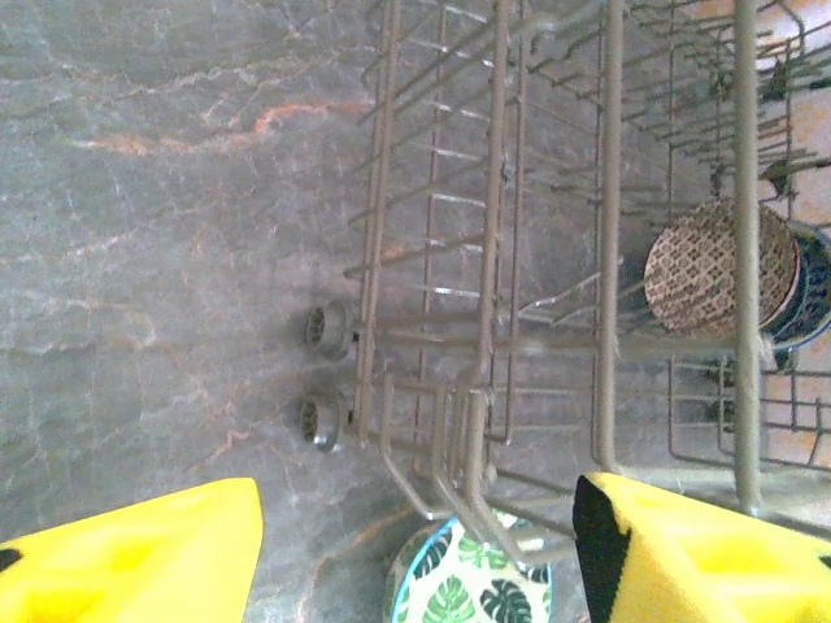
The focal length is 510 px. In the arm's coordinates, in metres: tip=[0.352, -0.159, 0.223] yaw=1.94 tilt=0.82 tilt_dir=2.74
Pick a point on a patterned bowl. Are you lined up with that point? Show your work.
Patterned bowl: pixel (446, 578)
Going straight down, the gripper lands at: (180, 417)
Gap right in the image ≈ 0.164 m
Gap up in the image ≈ -0.116 m
Image right, in the arm's axes = (cos(yaw), sin(yaw)) = (cos(1.94), sin(1.94)) = (-0.361, 0.933)
Image up, in the arm's axes = (-sin(yaw), cos(yaw)) = (-0.933, -0.361)
Move = gap right × image right + gap up × image up = 0.164 × (-0.361, 0.933) + (-0.116) × (-0.933, -0.361) = (0.049, 0.195) m
New position = tip + move = (0.352, -0.159) + (0.049, 0.195) = (0.401, 0.036) m
Distance to move = √(0.049² + 0.195²) = 0.201 m
Lined up (within 0.02 m)? 0.201 ≥ 0.02, so no
